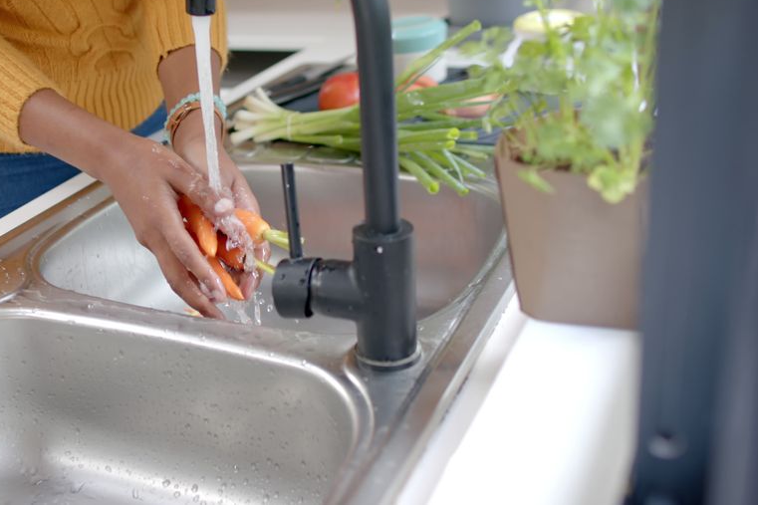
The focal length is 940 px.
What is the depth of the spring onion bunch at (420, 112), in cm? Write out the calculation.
Endpoints: (235, 143), (481, 67)
Actual size ~ 34.5 cm
Size in the image = sqrt((481 - 235)**2 + (143 - 67)**2) = 257 px
Distance from the camera = focal length * actual size / size in the image = 940 * 34.5 / 257 = 126.2 cm
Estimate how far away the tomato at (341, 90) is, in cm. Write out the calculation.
Endpoints: (318, 93), (359, 93)
Actual size ~ 6.1 cm
Size in the image = 359 - 318 = 41 px
Distance from the camera = focal length * actual size / size in the image = 940 * 6.1 / 41 = 139.9 cm
